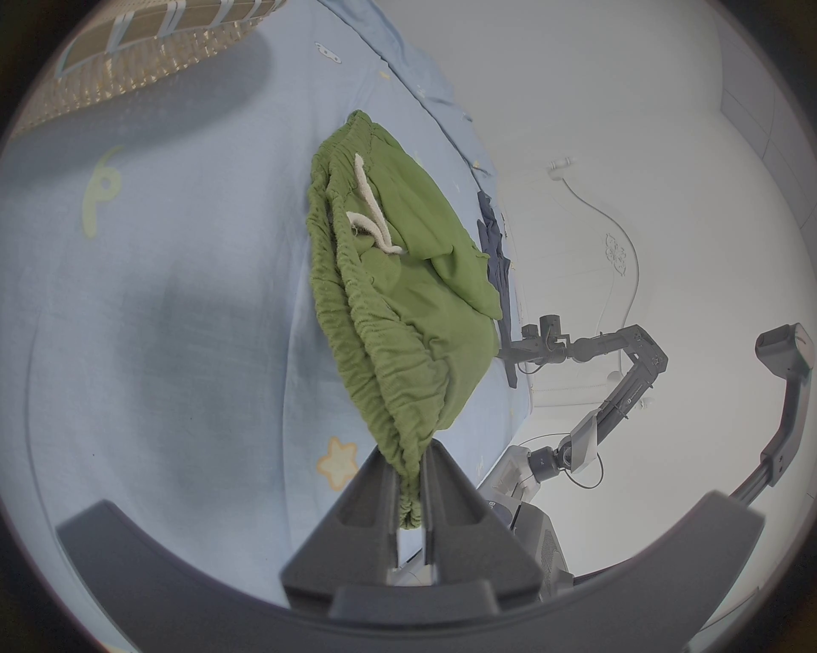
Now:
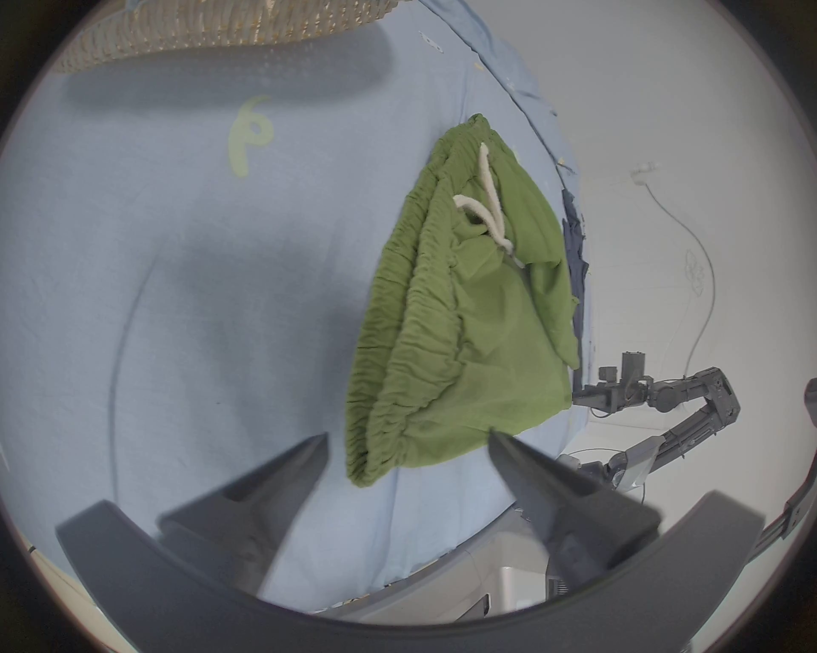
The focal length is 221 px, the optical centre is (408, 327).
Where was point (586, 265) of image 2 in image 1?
[507, 261]
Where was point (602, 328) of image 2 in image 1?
[532, 318]
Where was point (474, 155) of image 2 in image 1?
[351, 168]
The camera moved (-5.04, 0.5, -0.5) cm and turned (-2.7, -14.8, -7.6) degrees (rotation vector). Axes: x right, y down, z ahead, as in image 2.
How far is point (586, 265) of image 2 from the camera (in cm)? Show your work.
Match in image 1: (507, 261)
Lens distortion: too large to triangulate
Depth by eye ~ 70.9 cm
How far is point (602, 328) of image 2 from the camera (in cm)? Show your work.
Match in image 1: (532, 318)
Lens distortion: too large to triangulate
Depth by eye ~ 81.6 cm
